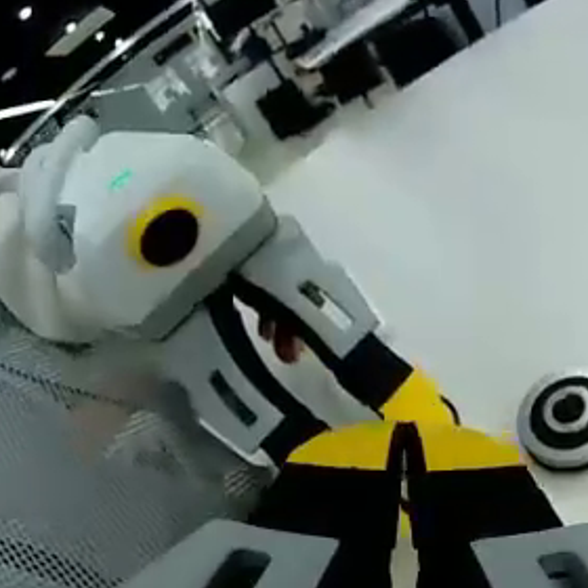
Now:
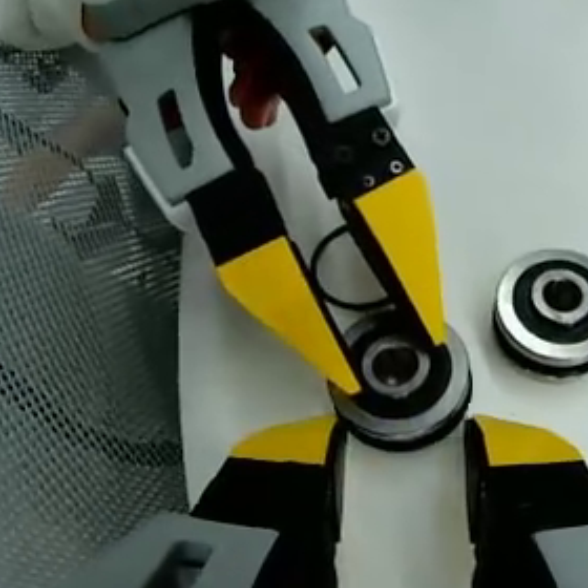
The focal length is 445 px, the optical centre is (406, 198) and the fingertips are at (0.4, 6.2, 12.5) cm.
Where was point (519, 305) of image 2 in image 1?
[538, 430]
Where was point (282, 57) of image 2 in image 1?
[286, 314]
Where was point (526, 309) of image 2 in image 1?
[543, 431]
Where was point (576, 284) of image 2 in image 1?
[578, 395]
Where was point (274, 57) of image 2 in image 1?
[281, 313]
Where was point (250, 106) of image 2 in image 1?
[281, 344]
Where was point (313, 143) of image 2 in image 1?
[337, 373]
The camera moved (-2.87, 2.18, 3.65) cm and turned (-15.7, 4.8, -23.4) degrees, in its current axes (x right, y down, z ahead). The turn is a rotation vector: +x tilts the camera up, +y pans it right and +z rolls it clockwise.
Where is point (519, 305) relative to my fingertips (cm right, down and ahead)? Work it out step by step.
Same point in image 1: (538, 430)
Lens distortion: noticeable, but triangulation still works here
Without the rotation = (538, 430) rotated by (15.7, -4.8, 23.4) degrees = (420, 314)
Parallax in x = 420 - 519 = -99 px
Pixels from centre = 420 - 406 = 14 px
Depth = (focal length · move right - pixels from centre · move ahead) / parallax = (445 · (-2.87) - 14 · 3.65) / (-99) = (-1277.15 - 51.1) / (-99) = -1328.25 / (-99) = 13.4 cm
Right of the camera ≈ 3.6 cm
Down from the camera ≈ 3.4 cm
From the fingertips = (right, down, depth) - fingertips = (3.6, 3.4, 13.4) - (0.4, 6.2, 12.5) = (3.2, -2.8, 0.9) cm
Is that point where the fingertips would close? no
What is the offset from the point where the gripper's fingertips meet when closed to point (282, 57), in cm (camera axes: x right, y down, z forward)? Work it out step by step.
Same point in image 1: (286, 314)
Lens distortion: too large to triangulate
Depth by eye ≈ 13.2 cm
Right of the camera ≈ -3.9 cm
Down from the camera ≈ -4.4 cm
From the fingertips = (right, down, depth) - fingertips = (-3.9, -4.4, 13.2) - (0.4, 6.2, 12.5) = (-4.3, -10.6, 0.7) cm
Is that point where the fingertips would close? no
